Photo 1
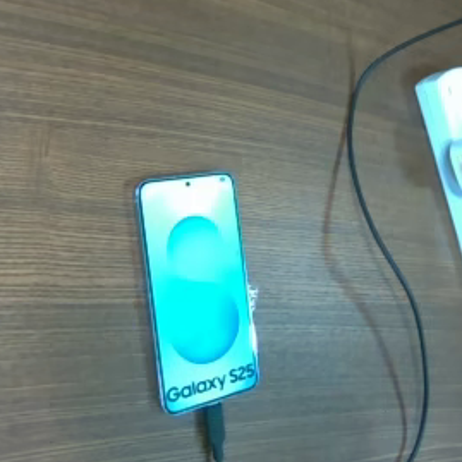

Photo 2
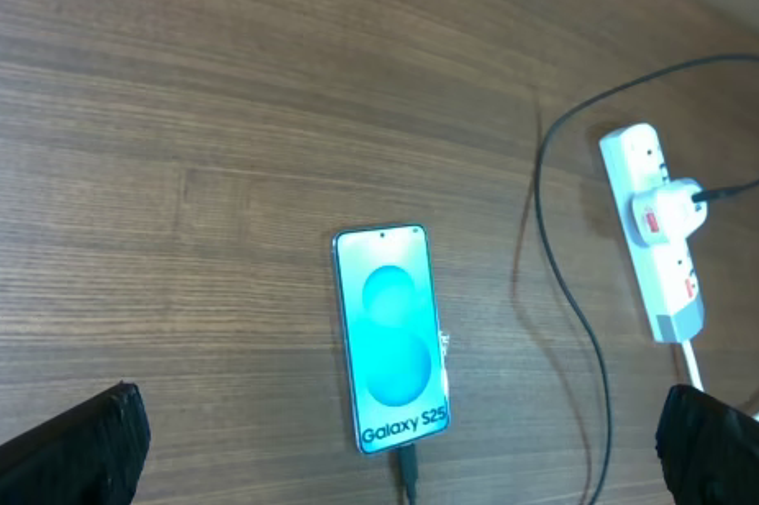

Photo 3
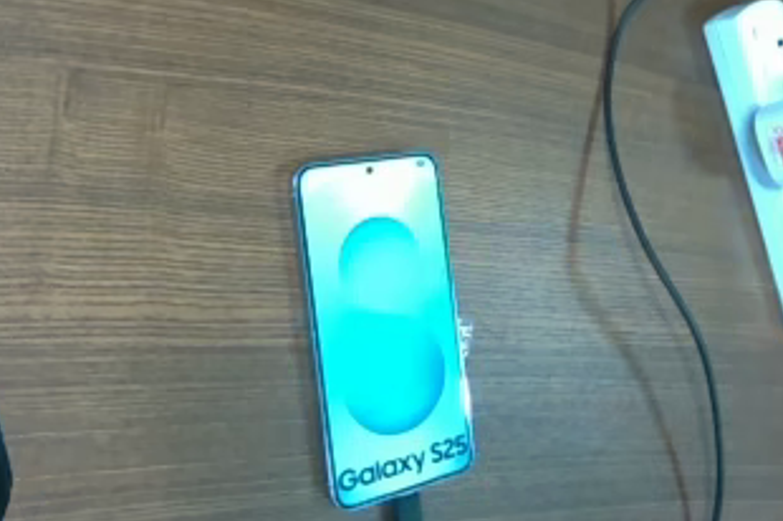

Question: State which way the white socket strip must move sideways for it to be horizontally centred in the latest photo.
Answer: left

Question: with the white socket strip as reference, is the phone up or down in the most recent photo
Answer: down

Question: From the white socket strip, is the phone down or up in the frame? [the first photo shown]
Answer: down

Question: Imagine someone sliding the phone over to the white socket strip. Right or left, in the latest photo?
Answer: right

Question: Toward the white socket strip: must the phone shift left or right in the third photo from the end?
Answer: right

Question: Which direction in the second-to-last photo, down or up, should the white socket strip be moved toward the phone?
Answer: down

